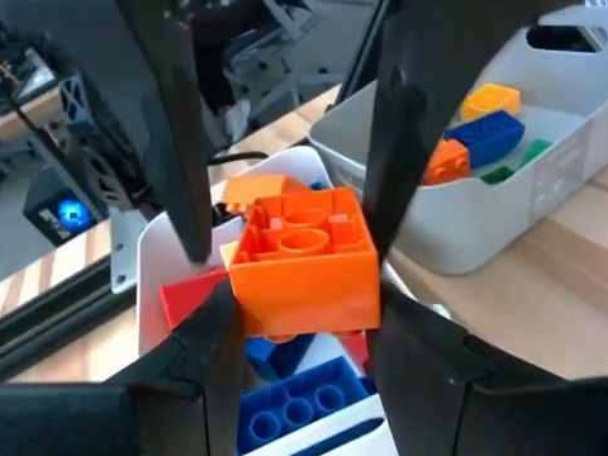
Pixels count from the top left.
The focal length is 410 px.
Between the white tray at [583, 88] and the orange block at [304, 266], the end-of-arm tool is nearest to the orange block.
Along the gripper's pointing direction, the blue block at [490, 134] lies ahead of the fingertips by 8.3 inches.
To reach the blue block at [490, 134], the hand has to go right.
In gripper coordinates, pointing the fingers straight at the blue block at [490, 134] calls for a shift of 6.1 inches to the right and 0.8 inches up.
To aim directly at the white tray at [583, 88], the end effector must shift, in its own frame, up.
